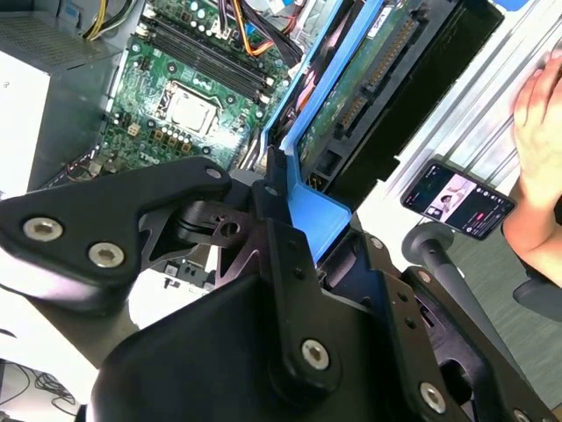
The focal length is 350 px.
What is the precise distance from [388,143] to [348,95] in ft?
0.073

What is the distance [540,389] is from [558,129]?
2564 millimetres

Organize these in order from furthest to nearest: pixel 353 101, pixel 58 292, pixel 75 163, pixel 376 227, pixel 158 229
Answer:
pixel 376 227
pixel 75 163
pixel 353 101
pixel 158 229
pixel 58 292

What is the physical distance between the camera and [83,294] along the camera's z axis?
6.3 centimetres

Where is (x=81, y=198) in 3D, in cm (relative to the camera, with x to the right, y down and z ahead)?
(-4.3, -0.2, 7.5)

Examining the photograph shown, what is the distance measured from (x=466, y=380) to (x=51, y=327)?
0.099 metres

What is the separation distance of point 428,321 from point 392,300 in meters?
0.026

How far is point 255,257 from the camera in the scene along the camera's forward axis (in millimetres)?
92

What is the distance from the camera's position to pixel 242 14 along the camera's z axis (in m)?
0.333

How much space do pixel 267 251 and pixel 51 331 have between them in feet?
0.152

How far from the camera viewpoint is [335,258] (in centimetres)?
13.1

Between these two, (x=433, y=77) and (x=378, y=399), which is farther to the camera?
(x=433, y=77)

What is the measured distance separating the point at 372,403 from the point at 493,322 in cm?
222.7

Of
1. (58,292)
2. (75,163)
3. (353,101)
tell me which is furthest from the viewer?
(75,163)

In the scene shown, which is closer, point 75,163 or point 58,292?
point 58,292

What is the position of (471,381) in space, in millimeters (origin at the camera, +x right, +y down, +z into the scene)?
(50, 45, 90)

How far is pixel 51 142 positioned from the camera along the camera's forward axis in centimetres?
32.8

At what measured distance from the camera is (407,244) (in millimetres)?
549

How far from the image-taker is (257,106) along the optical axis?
16.63 inches

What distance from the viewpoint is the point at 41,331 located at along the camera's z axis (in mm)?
63

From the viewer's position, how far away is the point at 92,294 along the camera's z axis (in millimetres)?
63

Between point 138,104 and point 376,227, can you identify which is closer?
point 138,104

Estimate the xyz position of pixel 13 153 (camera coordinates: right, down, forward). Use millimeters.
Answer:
(-235, -49, 303)
